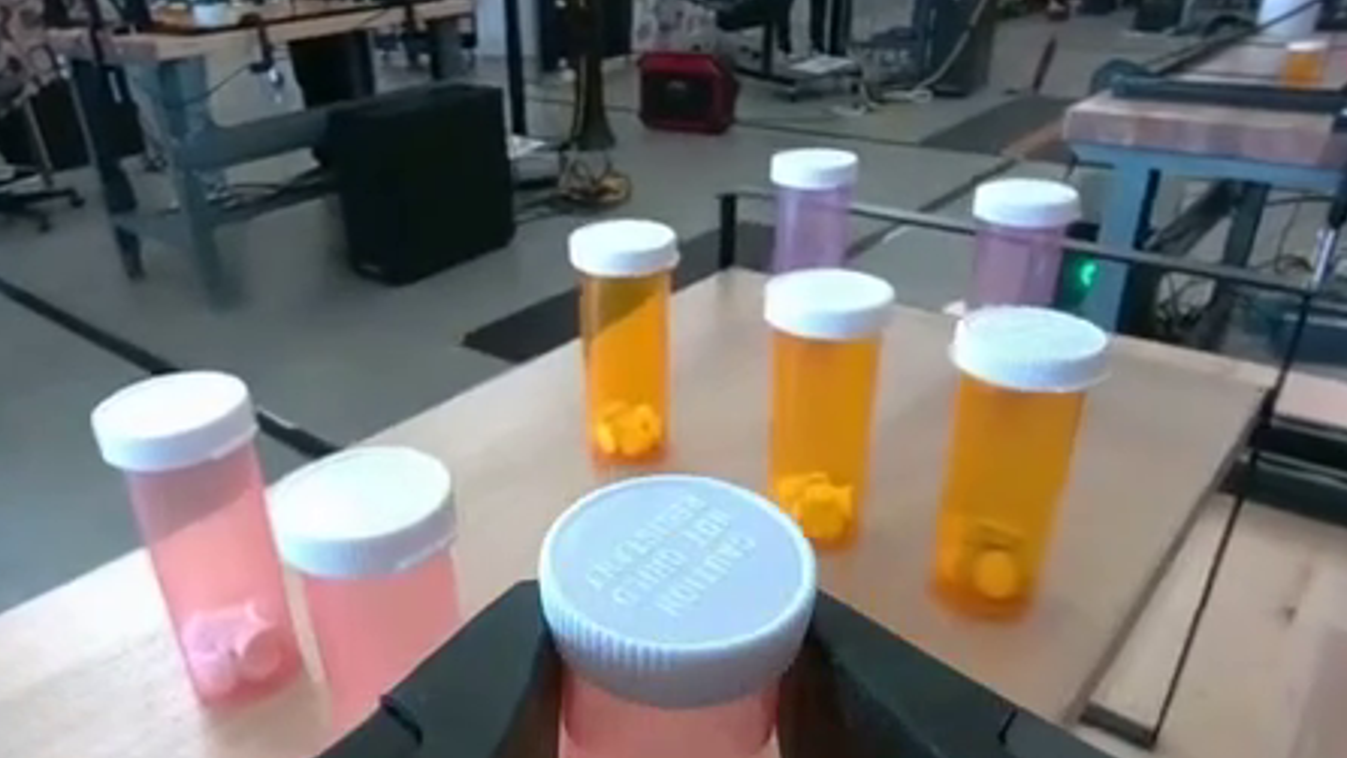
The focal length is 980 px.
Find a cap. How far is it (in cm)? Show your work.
Position in the image: (173, 421)
Endpoints: (99, 440), (248, 402)
Size in the image = sqrt((248 - 99)**2 + (440 - 402)**2) = 154 px
Actual size ~ 2.6 cm
Depth = focal length * actual size / size in the image = 980 * 2.6 / 154 = 16.5 cm
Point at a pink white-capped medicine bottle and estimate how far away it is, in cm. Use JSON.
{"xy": [678, 560], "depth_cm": 9.6}
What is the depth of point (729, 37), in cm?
527.5
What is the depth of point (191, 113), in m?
2.80
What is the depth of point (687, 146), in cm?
456.8
